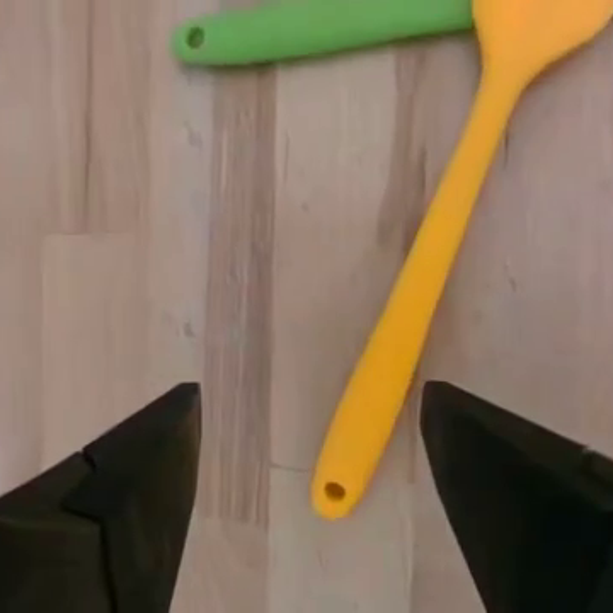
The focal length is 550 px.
Q: Suppose the green spatula located at 290,28 gets carried past the yellow spatula located at 532,31 to its far side. Would it go left or right across the image?
A: Right
Q: If we keep only the pixel columns to the right of the yellow spatula located at 532,31's center, is the green spatula located at 290,28's center kept?
A: No
